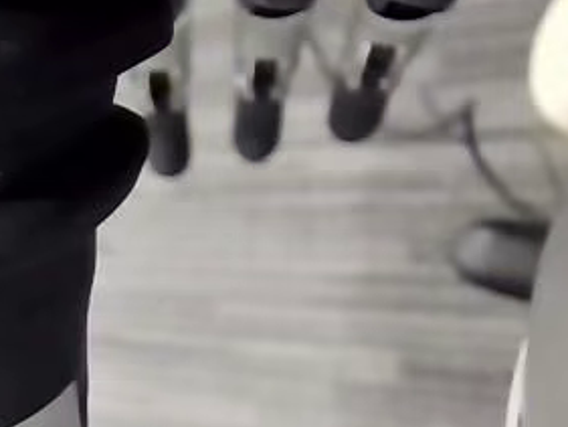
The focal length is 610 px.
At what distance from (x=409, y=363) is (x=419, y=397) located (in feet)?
0.10

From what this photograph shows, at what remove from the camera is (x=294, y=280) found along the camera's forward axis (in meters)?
0.57

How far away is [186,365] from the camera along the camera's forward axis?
584 millimetres

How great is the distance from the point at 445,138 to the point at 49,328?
0.54 meters

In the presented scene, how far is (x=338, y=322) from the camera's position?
55.5cm

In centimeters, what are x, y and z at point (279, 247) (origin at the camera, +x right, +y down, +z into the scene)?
(-0.5, 3.3, 58.2)

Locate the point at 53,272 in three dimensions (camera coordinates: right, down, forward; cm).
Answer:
(-2.4, 0.6, 6.1)

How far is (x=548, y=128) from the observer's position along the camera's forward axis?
1.824 ft

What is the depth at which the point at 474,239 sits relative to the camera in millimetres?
538

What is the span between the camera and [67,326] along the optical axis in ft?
0.23

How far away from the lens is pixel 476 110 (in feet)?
1.88

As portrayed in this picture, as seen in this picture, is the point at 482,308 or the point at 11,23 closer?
the point at 11,23

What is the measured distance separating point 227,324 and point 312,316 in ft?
0.27

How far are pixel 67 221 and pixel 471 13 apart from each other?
1.956 feet

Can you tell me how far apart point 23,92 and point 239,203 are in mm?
555

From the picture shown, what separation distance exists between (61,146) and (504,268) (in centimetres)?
51.1

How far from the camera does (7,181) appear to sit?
0.05 meters

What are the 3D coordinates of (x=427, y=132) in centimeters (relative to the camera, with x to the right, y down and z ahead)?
(12.8, -7.3, 57.7)

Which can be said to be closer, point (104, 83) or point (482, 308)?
point (104, 83)

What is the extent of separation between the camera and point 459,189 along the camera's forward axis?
22.03 inches
